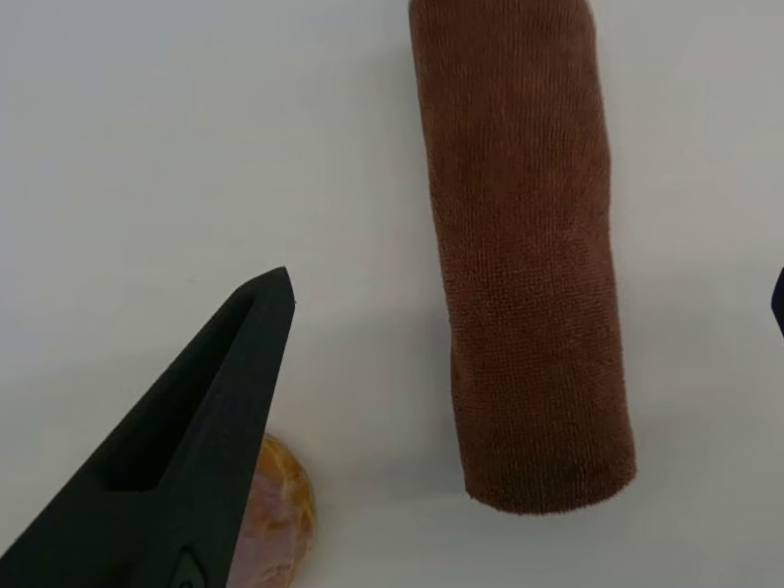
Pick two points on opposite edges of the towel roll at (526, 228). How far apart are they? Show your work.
Real size: about 5.7 cm
Edge pixels: (437, 239), (609, 219)
Apparent size = sqrt((609 - 437)^2 + (239 - 219)^2) = 173 px
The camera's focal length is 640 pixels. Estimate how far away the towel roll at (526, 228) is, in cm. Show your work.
Distance = focal length * real size / apparent size = 640 * 5.7 / 173 = 21.1 cm
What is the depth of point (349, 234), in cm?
24.8
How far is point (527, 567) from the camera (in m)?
0.247
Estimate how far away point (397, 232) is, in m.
0.247
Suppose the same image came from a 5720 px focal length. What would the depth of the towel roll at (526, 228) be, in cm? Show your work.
Distance = focal length * real size / apparent size = 5720 * 5.7 / 173 = 188.5 cm
